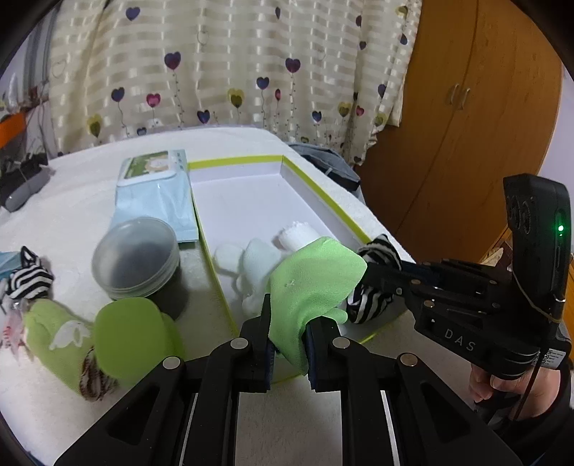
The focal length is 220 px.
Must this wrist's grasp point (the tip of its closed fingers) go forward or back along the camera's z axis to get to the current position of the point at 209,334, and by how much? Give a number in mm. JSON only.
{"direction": "forward", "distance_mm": 24}

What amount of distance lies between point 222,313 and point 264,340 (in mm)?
101

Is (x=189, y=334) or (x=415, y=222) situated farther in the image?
(x=415, y=222)

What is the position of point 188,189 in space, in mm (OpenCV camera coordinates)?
(-93, -51, 190)

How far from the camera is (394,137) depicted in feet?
2.766

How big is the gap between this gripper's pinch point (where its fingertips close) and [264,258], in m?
0.034

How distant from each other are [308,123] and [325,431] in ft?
3.081

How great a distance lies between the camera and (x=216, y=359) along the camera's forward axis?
0.067 meters

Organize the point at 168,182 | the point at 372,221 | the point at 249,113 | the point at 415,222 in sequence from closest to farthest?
the point at 168,182 → the point at 372,221 → the point at 249,113 → the point at 415,222

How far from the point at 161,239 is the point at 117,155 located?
37.2 cm

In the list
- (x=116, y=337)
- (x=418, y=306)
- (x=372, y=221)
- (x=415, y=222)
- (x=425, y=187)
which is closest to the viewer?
(x=116, y=337)

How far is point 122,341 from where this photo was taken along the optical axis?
8.4 cm

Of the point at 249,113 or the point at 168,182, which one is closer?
the point at 168,182

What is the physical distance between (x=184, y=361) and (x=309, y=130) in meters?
0.938

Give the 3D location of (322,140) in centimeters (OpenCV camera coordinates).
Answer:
(15.5, -45.0, 88.6)

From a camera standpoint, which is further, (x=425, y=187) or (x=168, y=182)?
(x=425, y=187)

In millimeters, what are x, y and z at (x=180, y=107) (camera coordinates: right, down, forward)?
(-348, -442, 562)

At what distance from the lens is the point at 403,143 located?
2.685ft

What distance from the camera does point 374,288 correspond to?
16.6cm

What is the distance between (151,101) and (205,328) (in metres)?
0.686

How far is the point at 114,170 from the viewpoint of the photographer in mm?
292

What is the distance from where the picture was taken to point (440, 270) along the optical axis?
14.5cm

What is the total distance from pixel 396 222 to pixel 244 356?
1.060 meters

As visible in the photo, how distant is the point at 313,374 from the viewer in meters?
0.069

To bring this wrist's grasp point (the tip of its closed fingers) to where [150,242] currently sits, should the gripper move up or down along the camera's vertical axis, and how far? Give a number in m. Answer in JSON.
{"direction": "up", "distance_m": 0.035}

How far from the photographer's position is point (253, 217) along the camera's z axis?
0.261 m

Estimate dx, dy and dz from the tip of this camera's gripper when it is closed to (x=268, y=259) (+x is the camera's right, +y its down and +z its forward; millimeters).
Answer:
(-12, -24, 18)
